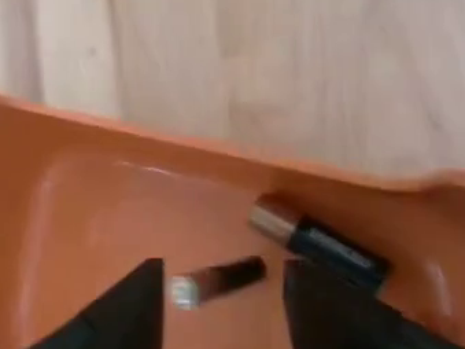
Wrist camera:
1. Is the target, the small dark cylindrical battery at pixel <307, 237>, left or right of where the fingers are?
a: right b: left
a
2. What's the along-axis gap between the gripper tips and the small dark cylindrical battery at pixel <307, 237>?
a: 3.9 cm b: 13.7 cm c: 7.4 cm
a
